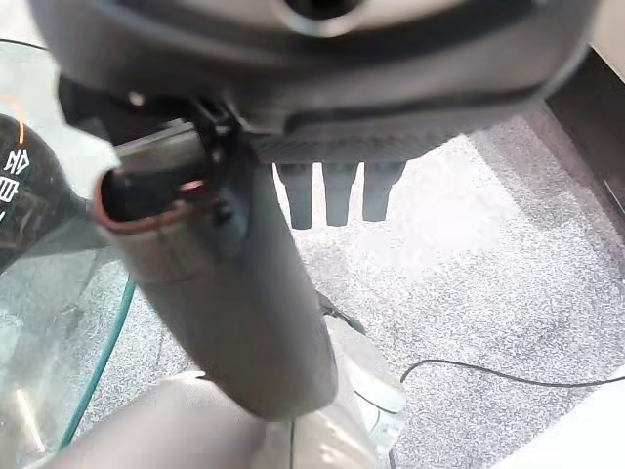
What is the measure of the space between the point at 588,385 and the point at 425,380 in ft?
1.07

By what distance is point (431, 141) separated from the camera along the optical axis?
0.06 meters

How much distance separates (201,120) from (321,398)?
110 millimetres

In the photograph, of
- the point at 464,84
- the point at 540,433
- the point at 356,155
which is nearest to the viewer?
the point at 464,84

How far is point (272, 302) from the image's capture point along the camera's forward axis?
0.08 metres

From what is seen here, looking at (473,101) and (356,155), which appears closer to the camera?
(473,101)

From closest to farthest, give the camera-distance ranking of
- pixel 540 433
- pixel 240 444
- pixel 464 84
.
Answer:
pixel 464 84 < pixel 240 444 < pixel 540 433

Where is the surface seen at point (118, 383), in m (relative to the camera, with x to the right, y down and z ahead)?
(-0.426, 0.307, 0.644)

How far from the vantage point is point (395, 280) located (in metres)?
0.63

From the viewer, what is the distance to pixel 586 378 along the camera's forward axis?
1.916 feet

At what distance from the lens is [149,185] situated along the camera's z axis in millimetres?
64

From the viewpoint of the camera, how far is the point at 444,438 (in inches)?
22.45

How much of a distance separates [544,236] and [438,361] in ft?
1.17

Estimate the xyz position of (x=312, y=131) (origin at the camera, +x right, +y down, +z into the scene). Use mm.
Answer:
(0, -23, 61)

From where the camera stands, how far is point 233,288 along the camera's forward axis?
0.250ft

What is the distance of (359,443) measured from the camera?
0.15 m

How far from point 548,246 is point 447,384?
0.37 metres

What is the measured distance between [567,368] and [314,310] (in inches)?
29.13

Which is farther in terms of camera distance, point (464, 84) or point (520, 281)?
point (520, 281)

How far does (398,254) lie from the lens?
64.7cm

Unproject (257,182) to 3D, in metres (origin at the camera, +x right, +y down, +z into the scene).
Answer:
(-0.013, -0.015, 0.072)

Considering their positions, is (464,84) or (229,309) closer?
(464,84)

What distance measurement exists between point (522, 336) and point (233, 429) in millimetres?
670
